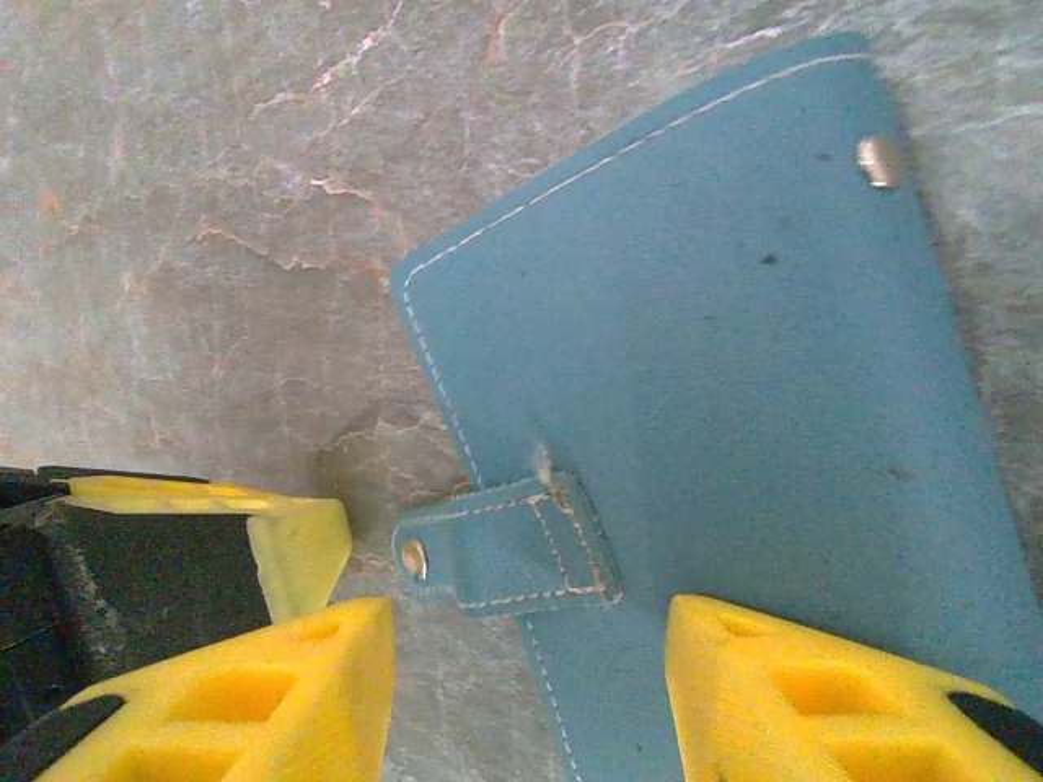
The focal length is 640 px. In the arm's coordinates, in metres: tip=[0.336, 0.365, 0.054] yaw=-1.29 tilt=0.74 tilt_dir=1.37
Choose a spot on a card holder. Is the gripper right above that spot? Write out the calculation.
Card holder: pixel (717, 375)
Going straight down, the gripper lands at: (599, 581)
Gap right in the picture ≈ 0.019 m
Gap up in the picture ≈ 0.037 m
Picture right, in the arm's axes = (cos(yaw), sin(yaw)) = (cos(-1.29), sin(-1.29)) = (0.277, -0.961)
Picture up, in the arm's axes = (-sin(yaw), cos(yaw)) = (0.961, 0.277)
Move = gap right * picture right + gap up * picture up = 0.019 * (0.277, -0.961) + 0.037 * (0.961, 0.277) = (0.041, -0.008) m
Goal = tip + move = (0.336, 0.365) + (0.041, -0.008) = (0.377, 0.357) m
Distance to move = sqrt(0.041^2 + (-0.008)^2) = 0.042 m
Lined up (within 0.02 m)? 0.042 >= 0.02, so no
